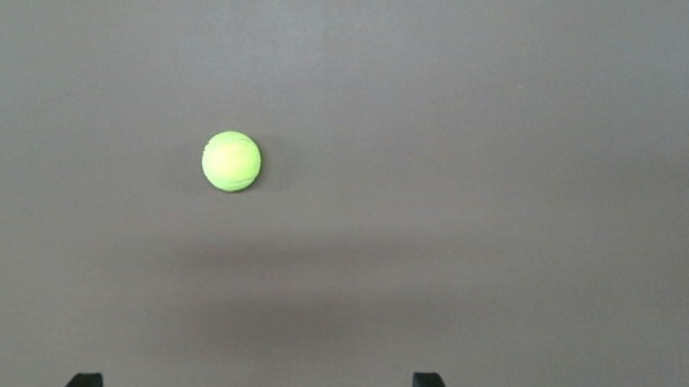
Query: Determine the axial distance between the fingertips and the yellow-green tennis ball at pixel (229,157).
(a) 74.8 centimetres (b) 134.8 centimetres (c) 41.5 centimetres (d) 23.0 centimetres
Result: c
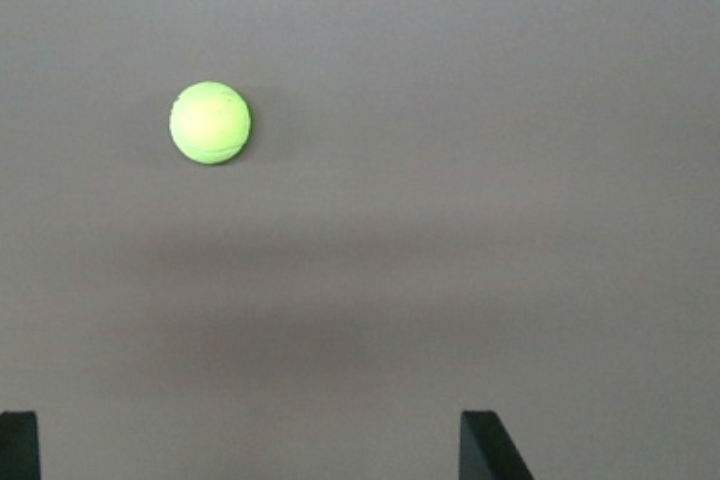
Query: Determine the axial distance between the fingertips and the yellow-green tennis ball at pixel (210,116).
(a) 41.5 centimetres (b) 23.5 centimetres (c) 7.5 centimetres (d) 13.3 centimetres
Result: a
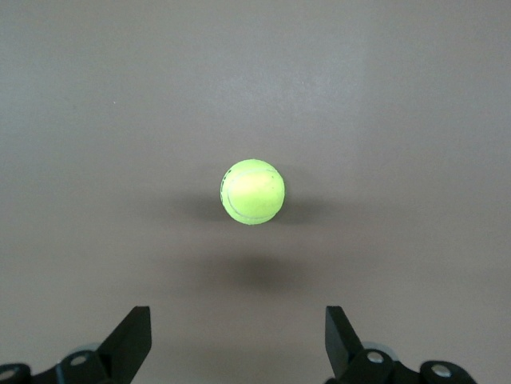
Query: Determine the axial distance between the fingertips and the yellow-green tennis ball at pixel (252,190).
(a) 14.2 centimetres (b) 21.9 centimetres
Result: a
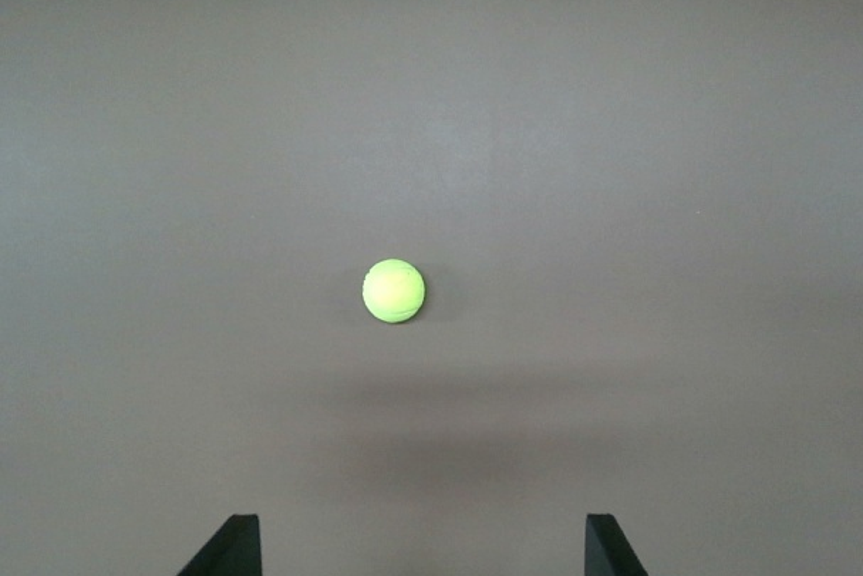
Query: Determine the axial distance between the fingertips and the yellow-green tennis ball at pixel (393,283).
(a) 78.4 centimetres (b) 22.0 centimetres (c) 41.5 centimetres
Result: c
